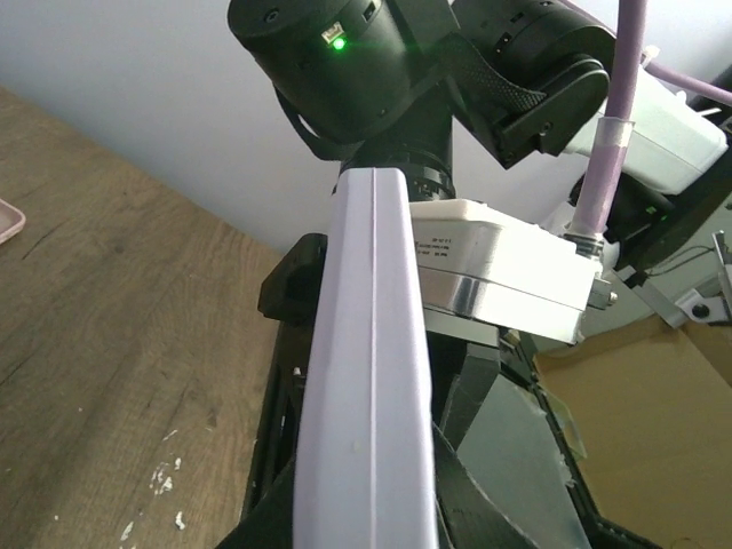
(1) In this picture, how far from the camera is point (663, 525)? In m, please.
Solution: Roughly 2.53 m
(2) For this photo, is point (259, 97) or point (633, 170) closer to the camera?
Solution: Point (633, 170)
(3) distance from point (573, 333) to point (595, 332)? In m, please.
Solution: Roughly 3.68 m
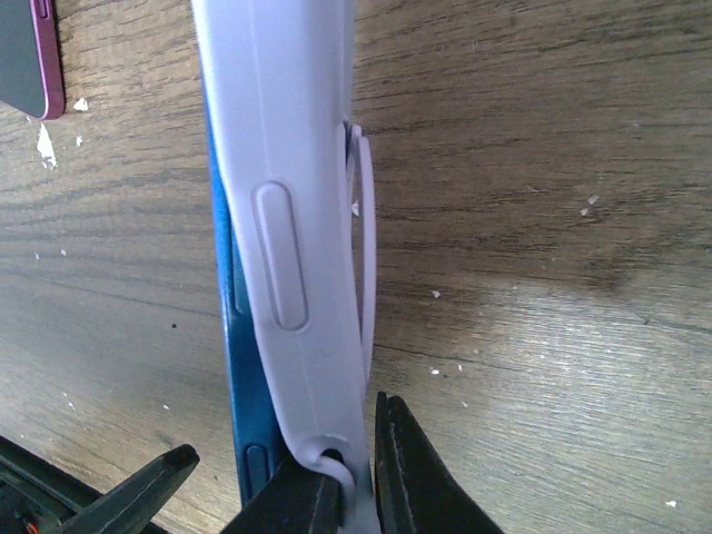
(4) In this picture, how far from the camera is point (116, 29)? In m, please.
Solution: Roughly 0.16 m
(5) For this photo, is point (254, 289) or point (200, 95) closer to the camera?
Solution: Point (254, 289)
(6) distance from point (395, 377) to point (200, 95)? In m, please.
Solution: Roughly 0.12 m
